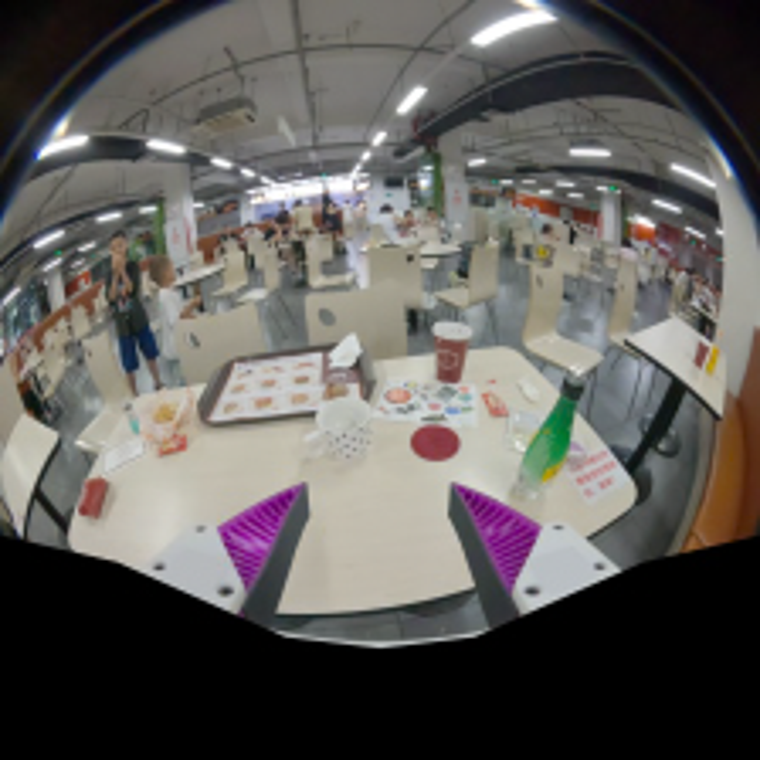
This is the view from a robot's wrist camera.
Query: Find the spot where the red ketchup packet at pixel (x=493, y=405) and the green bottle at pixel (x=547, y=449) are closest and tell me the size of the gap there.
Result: 18.9 cm.
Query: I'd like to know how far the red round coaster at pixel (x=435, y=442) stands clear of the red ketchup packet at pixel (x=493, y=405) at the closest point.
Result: 10.9 cm.
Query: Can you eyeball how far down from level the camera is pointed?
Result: 34 degrees.
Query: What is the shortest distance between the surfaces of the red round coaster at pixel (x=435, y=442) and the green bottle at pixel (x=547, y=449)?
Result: 12.7 cm.
